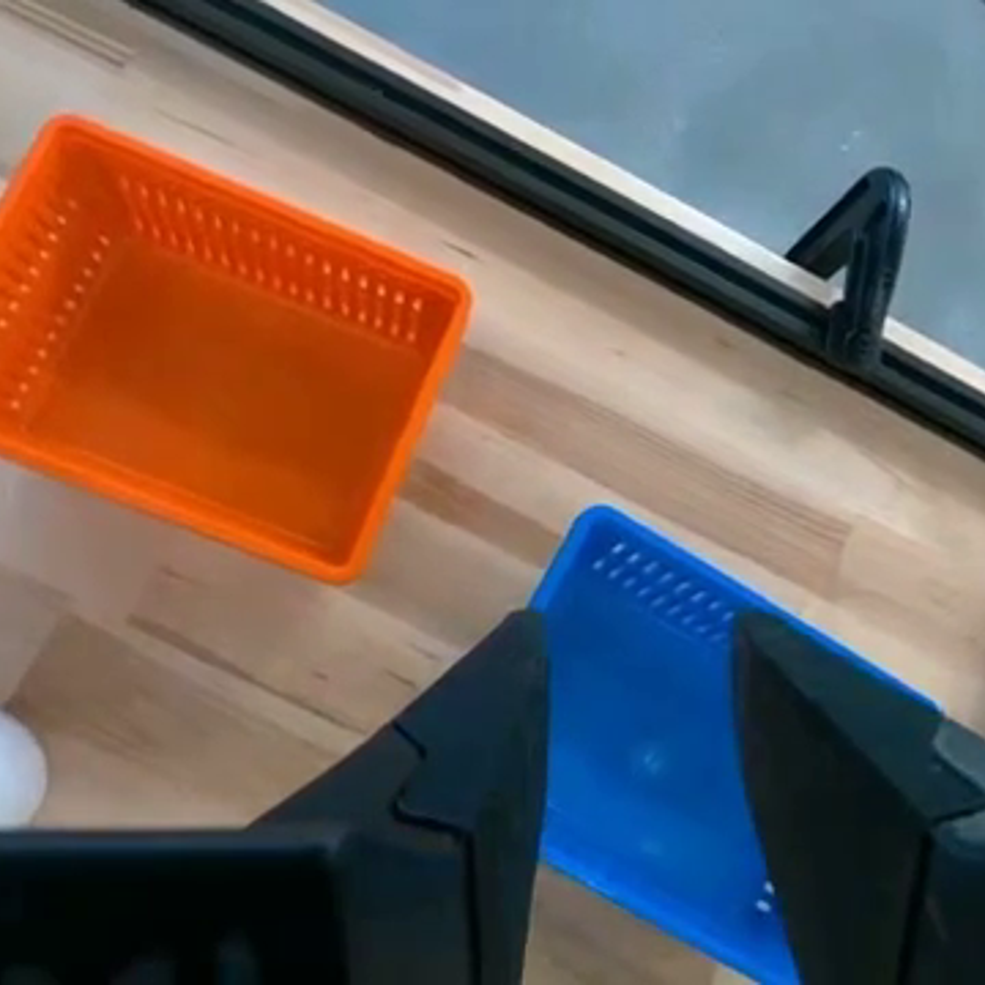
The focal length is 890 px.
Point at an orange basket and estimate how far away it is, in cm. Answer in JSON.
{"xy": [184, 346], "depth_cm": 35.7}
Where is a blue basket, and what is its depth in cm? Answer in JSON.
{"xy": [647, 835], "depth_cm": 35.4}
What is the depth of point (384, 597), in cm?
35.5
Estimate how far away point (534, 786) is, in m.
0.086
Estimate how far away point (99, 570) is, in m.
0.336
